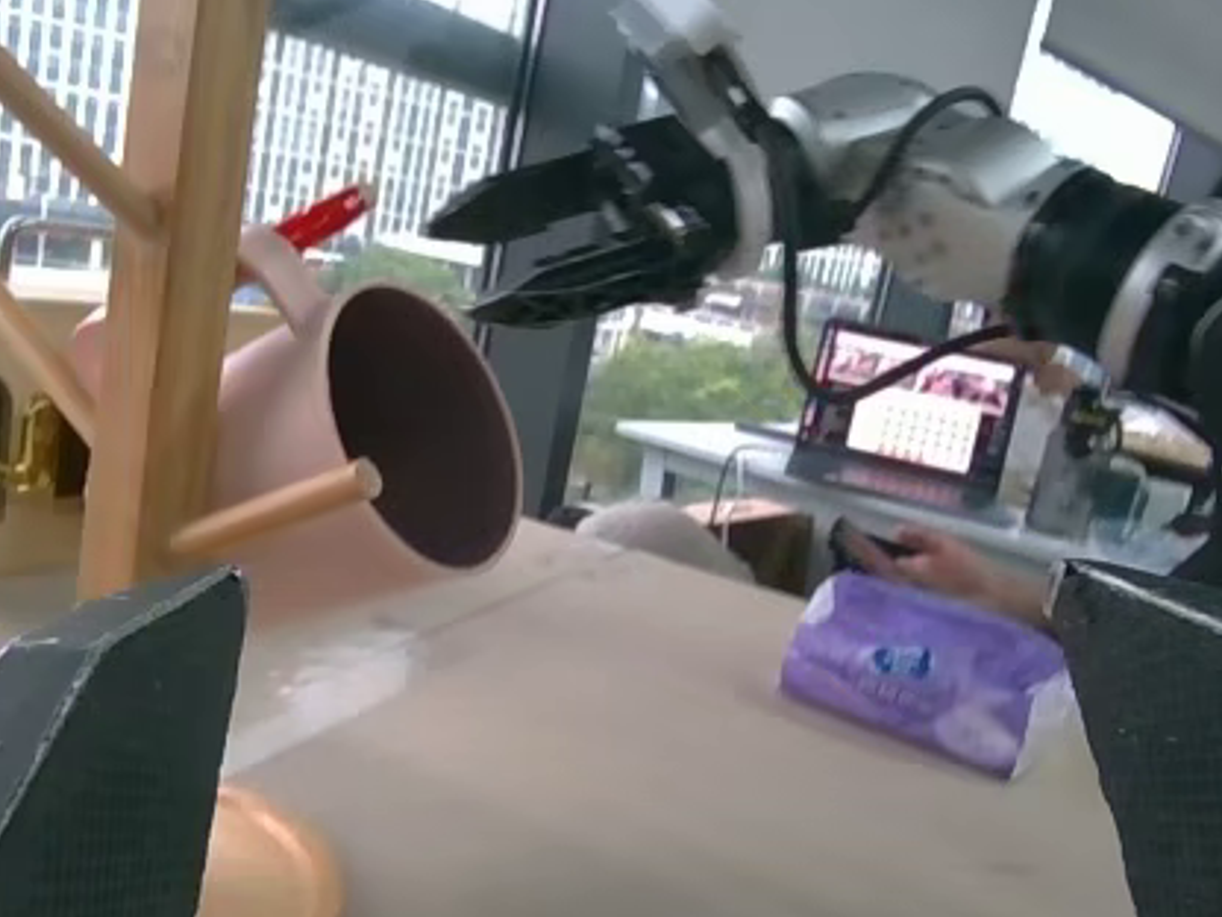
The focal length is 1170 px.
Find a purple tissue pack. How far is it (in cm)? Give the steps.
Location: (941, 674)
Edge pixels: (803, 619), (1029, 708)
Apparent size = √((1029 − 803)² + (708 − 619)²) = 243 px
Physical size ≈ 11.3 cm
Depth = focal length × physical size / apparent size = 1170 × 11.3 / 243 = 54.4 cm
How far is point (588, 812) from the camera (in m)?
0.42
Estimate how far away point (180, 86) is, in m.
0.23
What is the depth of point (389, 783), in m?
0.41
